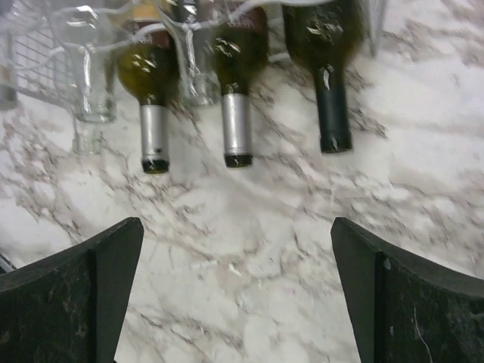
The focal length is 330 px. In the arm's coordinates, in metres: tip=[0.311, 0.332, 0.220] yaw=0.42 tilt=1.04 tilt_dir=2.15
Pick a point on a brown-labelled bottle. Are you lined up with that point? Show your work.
Brown-labelled bottle: pixel (240, 44)
Going straight down, the gripper lands at: (297, 228)
Offset right in the picture ≈ -0.037 m
Offset up in the picture ≈ 0.168 m
Picture right, in the arm's axes = (cos(yaw), sin(yaw)) = (cos(0.42), sin(0.42)) = (0.913, 0.408)
Picture up, in the arm's axes = (-sin(yaw), cos(yaw)) = (-0.408, 0.913)
Move = offset right × picture right + offset up × picture up = -0.037 × (0.913, 0.408) + 0.168 × (-0.408, 0.913) = (-0.102, 0.138) m
New position = tip + move = (0.311, 0.332) + (-0.102, 0.138) = (0.209, 0.470) m
Length of the move = √((-0.102)² + 0.138²) = 0.172 m
Lined up (within 0.02 m)? 0.172 ≥ 0.02, so no
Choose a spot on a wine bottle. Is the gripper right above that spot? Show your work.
Wine bottle: pixel (324, 28)
Going straight down, the gripper lands at: (297, 228)
Offset right in the picture ≈ 0.040 m
Offset up in the picture ≈ 0.170 m
Picture right, in the arm's axes = (cos(yaw), sin(yaw)) = (cos(0.42), sin(0.42)) = (0.913, 0.408)
Picture up, in the arm's axes = (-sin(yaw), cos(yaw)) = (-0.408, 0.913)
Move = offset right × picture right + offset up × picture up = 0.040 × (0.913, 0.408) + 0.170 × (-0.408, 0.913) = (-0.033, 0.172) m
New position = tip + move = (0.311, 0.332) + (-0.033, 0.172) = (0.278, 0.504) m
Length of the move = √((-0.033)² + 0.172²) = 0.175 m
Lined up (within 0.02 m)? 0.175 ≥ 0.02, so no
